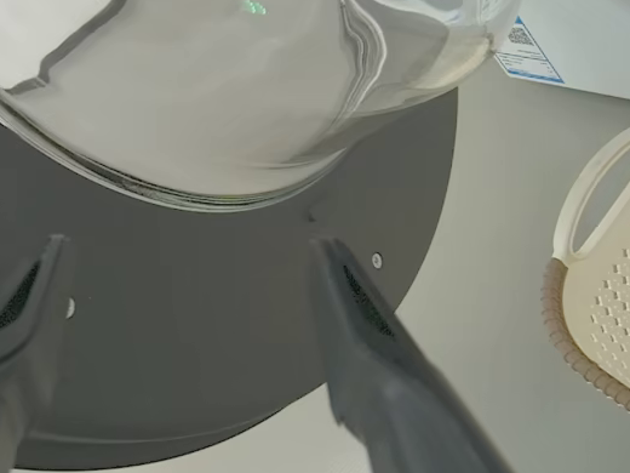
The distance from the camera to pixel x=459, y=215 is 657 mm.
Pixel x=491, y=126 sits 695 mm from the camera.
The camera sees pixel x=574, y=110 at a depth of 641 mm.
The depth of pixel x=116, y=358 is 211 mm.
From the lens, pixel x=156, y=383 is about 224 mm away.
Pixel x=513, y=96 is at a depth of 696 mm.
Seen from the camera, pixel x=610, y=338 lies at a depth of 454 mm.
